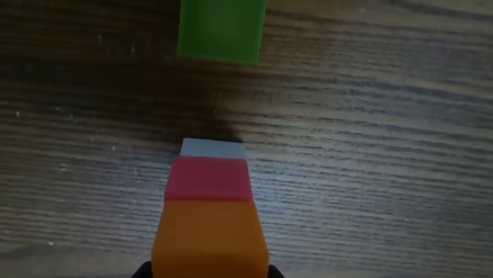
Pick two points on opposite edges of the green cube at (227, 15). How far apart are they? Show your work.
True size ≈ 2.5 cm
Edge pixels: (180, 10), (263, 20)
Apparent size = √((263 - 180)² + (20 - 10)²) = 84 px
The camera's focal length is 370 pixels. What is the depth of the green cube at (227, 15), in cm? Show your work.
Depth = focal length · true size / apparent size = 370 · 2.5 / 84 = 11.0 cm
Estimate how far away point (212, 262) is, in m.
0.081
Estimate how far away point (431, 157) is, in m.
0.152
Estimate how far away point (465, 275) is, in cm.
17.4
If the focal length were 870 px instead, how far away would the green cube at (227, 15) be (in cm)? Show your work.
Depth = focal length · true size / apparent size = 870 · 2.5 / 84 = 25.9 cm
